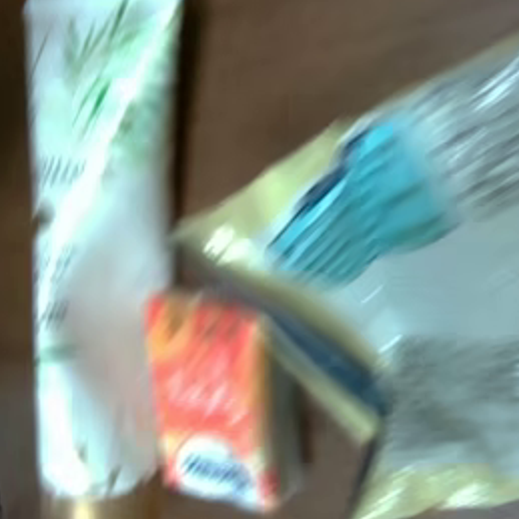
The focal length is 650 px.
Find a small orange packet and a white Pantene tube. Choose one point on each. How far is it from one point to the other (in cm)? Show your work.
Small orange packet: pixel (221, 393), depth ≈ 21.8 cm
White Pantene tube: pixel (101, 17), depth ≈ 21.6 cm
Gap across the image ≈ 13.2 cm
Depth gap = 21.8 - 21.6 = 0.2 cm
Distance = sqrt(gap across the image^2 + depth gap^2) = sqrt(13.2^2 + 0.2^2) = 13.2 cm
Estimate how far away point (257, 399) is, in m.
0.21
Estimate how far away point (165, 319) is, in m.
0.23
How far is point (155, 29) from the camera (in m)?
0.21
